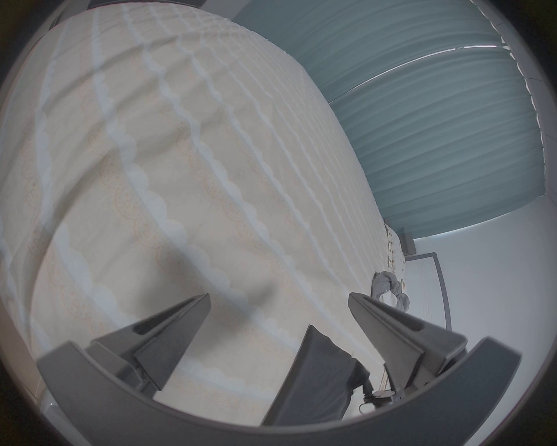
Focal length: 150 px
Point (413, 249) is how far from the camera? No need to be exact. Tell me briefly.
Point (413, 249) sits about 50 inches away.
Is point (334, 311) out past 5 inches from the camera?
yes
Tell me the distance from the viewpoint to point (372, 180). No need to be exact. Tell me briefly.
53 inches, roughly.
